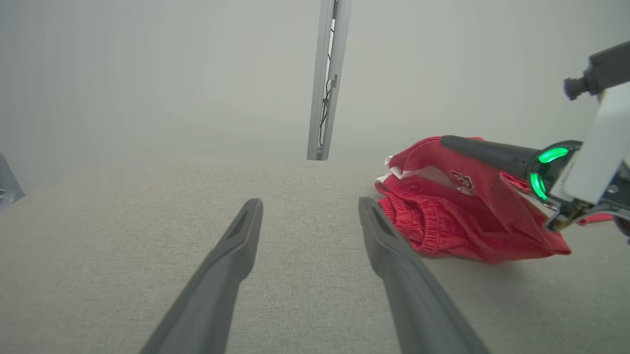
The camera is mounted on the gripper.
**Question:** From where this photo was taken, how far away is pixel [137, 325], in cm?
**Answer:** 18.1

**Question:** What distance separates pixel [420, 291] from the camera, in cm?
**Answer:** 6.3

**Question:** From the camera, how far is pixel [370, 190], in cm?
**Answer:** 38.6

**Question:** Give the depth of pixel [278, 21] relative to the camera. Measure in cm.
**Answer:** 59.3

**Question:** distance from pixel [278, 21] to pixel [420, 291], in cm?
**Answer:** 67.5

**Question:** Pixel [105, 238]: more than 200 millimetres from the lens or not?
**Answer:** yes

